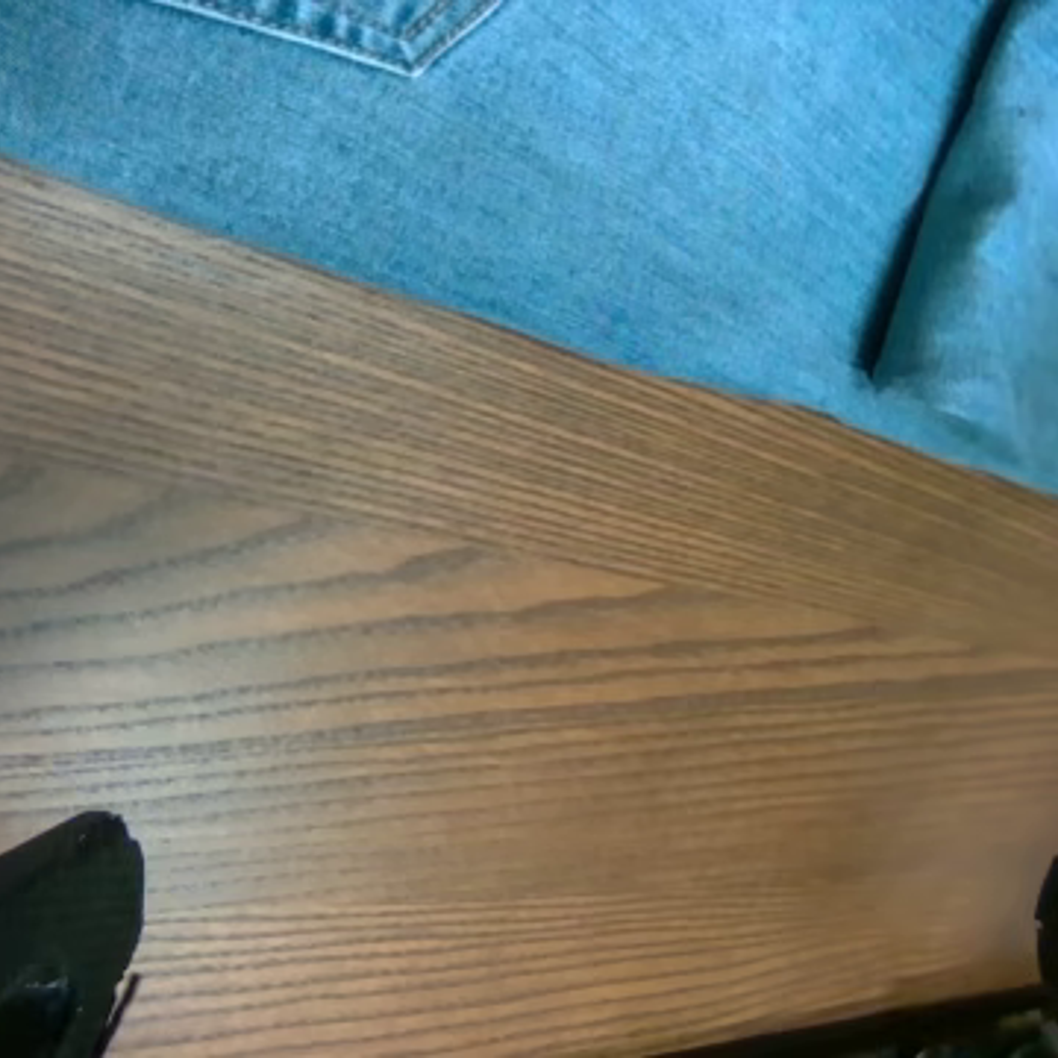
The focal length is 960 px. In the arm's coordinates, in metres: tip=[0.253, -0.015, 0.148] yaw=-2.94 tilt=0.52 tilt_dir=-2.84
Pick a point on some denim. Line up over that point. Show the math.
Denim: pixel (924, 218)
Spot straight below the gripper: (249, 432)
Error right in the image ≈ 0.206 m
Error up in the image ≈ 0.043 m
Image right, in the arm's axes = (cos(yaw), sin(yaw)) = (cos(-2.94), sin(-2.94)) = (-0.980, -0.200)
Image up, in the arm's axes = (-sin(yaw), cos(yaw)) = (0.200, -0.980)
Move = error right * image right + error up * image up = 0.206 * (-0.980, -0.200) + 0.043 * (0.200, -0.980) = (-0.193, -0.083) m
New position = tip + move = (0.253, -0.015) + (-0.193, -0.083) = (0.060, -0.098) m
Distance to move = sqrt((-0.193)^2 + (-0.083)^2) = 0.210 m
Lined up before the move (within 0.02 m)? 0.210 >= 0.02, so no
